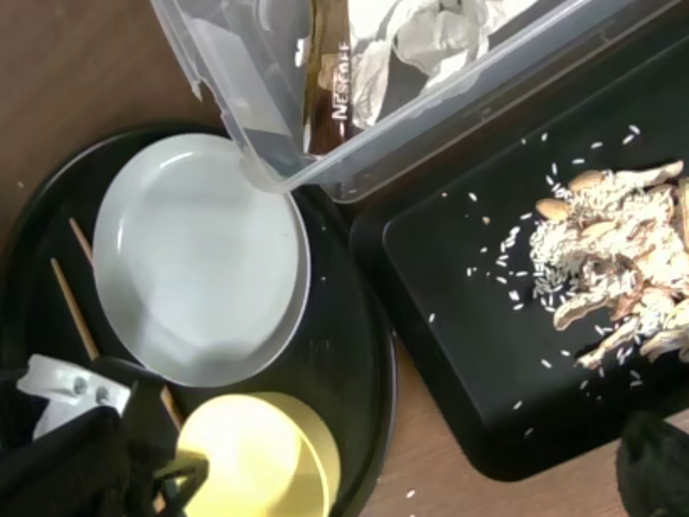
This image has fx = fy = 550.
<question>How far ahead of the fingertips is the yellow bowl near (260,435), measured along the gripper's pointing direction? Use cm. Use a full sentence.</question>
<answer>The fingertips would come level with the yellow bowl near (260,435) after a forward move of 23.7 cm.</answer>
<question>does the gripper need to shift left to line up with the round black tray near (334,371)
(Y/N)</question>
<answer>Y.</answer>
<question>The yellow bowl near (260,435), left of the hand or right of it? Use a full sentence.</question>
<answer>From the hand's current position, the yellow bowl near (260,435) is to the left.</answer>
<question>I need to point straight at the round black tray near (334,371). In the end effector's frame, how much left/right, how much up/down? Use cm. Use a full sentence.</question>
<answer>Aligning the claw with the round black tray near (334,371) in gripper coordinates takes 2.6 cm to the left and 17.6 cm down.</answer>
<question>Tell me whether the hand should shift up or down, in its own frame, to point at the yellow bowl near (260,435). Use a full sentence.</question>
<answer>In the gripper's own frame, the vertical direction toward the yellow bowl near (260,435) is down.</answer>
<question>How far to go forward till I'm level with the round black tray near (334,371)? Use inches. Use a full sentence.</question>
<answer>The gripper's remaining advance to be level with the round black tray near (334,371) is 9.5 in.</answer>
